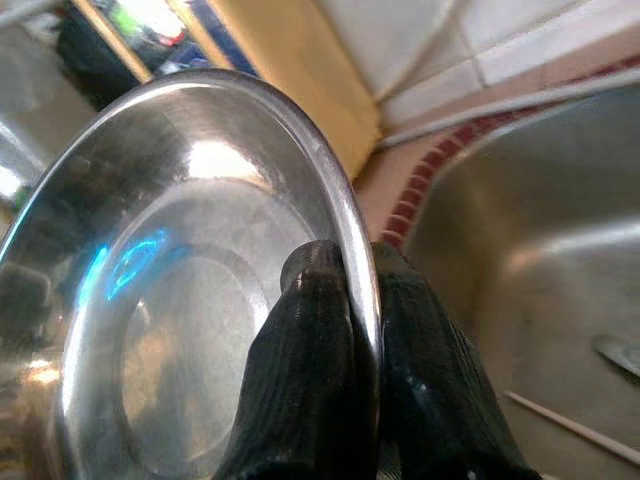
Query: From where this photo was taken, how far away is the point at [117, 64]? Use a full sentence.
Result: The camera is separated from the point at [117, 64] by 15.3 in.
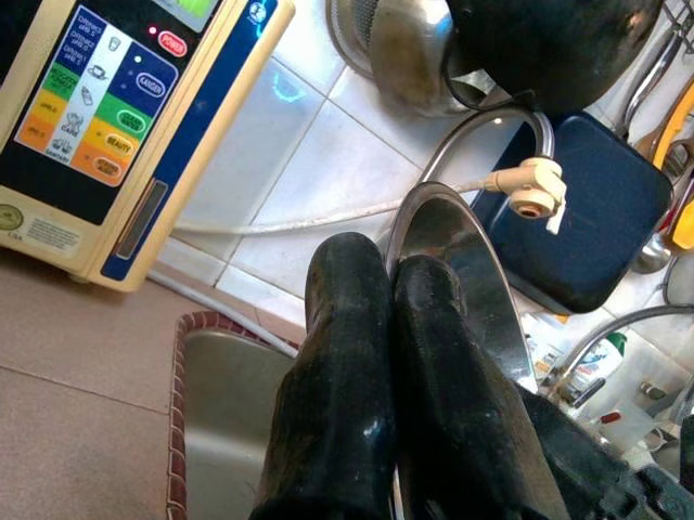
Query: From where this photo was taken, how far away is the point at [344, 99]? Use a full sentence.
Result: The camera is separated from the point at [344, 99] by 20.5 in.
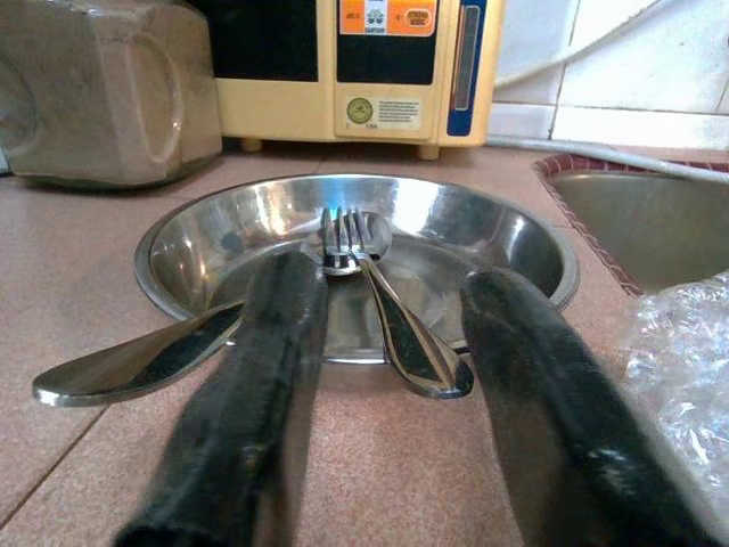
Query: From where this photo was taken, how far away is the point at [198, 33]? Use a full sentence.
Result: The camera is separated from the point at [198, 33] by 12.2 in.
